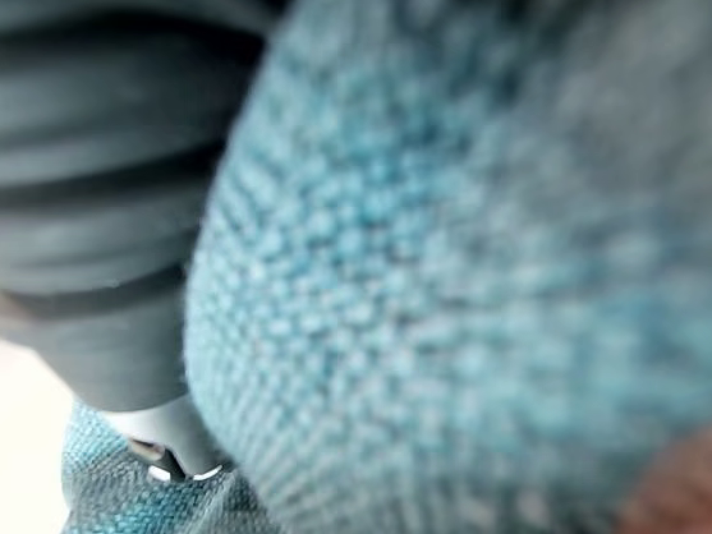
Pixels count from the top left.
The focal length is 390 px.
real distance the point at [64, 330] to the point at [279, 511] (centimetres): 5.2
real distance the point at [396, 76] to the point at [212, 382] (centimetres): 6.0
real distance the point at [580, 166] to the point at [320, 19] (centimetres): 4.6
